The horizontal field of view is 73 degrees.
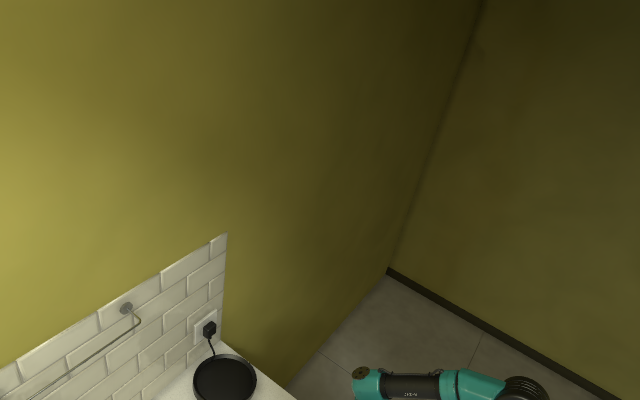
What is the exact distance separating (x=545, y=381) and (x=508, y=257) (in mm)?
787

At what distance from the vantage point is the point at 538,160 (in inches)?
88.86

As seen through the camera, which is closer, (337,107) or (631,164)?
(337,107)

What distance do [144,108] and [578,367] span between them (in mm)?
2838

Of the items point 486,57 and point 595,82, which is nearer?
point 595,82

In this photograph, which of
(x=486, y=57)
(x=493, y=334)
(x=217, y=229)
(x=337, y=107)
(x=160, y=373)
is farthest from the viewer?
(x=493, y=334)

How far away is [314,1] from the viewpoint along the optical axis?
1.013 meters

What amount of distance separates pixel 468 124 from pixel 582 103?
0.543 meters

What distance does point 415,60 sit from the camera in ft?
5.664

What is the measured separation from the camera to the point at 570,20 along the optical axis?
195.0cm

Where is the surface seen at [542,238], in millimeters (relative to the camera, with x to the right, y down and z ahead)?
(1230, 213, 2404)

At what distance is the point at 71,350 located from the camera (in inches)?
33.80

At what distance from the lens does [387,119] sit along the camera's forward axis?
176.2 centimetres

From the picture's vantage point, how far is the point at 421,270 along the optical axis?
295.6cm

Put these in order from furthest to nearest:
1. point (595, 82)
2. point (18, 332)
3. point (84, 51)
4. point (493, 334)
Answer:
1. point (493, 334)
2. point (595, 82)
3. point (18, 332)
4. point (84, 51)

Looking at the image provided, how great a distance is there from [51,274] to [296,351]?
1.588 m

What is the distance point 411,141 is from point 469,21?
0.628m

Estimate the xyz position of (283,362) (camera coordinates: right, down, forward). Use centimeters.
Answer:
(-17.3, 77.2, 206.6)

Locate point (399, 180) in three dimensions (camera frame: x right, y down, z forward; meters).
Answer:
(0.426, -0.104, 2.329)

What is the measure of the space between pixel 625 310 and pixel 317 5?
7.590 feet

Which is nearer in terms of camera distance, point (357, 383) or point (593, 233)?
point (357, 383)

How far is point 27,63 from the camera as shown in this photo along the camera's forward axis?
1.857ft

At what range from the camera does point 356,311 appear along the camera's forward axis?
2799mm
